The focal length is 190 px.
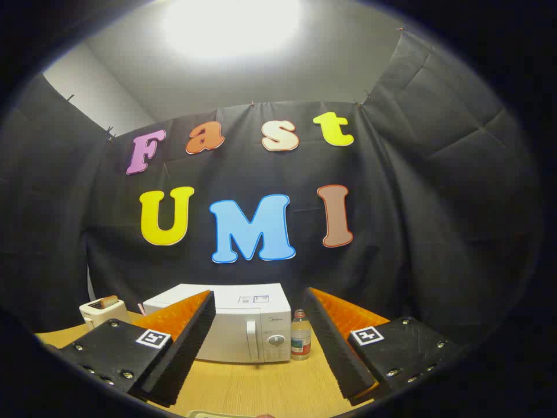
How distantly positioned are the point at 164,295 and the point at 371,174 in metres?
1.01

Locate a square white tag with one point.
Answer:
(154,337)

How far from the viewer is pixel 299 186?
824 mm

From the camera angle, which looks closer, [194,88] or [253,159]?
[253,159]

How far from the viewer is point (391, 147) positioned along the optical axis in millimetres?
786

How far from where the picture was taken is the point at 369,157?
33.44 inches

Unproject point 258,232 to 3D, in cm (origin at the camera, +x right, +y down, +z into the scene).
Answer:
(-8.0, 10.9, 76.2)

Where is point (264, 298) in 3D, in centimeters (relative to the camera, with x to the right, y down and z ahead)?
(-3.3, 28.2, 46.8)

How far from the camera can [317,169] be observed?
85.0cm

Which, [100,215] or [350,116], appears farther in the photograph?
[350,116]

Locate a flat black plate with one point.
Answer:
[115,351]

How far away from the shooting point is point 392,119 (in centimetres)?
75.4

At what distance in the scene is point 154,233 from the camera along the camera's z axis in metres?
0.75

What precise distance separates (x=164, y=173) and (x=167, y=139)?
27.8cm

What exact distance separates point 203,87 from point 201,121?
1.63m

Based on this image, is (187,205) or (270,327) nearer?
(270,327)

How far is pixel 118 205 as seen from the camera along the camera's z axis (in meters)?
0.76

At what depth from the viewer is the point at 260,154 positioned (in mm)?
869

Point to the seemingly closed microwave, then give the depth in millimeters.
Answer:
(231, 324), 354 millimeters

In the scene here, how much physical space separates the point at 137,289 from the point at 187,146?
0.91 metres
